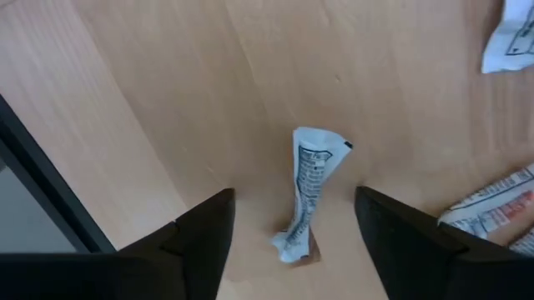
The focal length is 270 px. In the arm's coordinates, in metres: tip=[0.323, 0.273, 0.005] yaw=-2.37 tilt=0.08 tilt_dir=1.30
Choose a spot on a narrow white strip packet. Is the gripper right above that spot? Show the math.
Narrow white strip packet: pixel (308, 196)
Spot straight below the gripper: (294, 197)
Offset right in the image ≈ 0.006 m
Offset up in the image ≈ 0.004 m
Image right, in the arm's axes = (cos(yaw), sin(yaw)) = (cos(-2.37), sin(-2.37)) = (-0.717, -0.697)
Image up, in the arm's axes = (-sin(yaw), cos(yaw)) = (0.697, -0.717)
Move = offset right * image right + offset up * image up = 0.006 * (-0.717, -0.697) + 0.004 * (0.697, -0.717) = (-0.002, -0.007) m
Goal = tip + move = (0.323, 0.273) + (-0.002, -0.007) = (0.321, 0.266) m
Length of the move = sqrt((-0.002)^2 + (-0.007)^2) = 0.007 m
Lined up (within 0.02 m)? 0.007 < 0.02, so yes
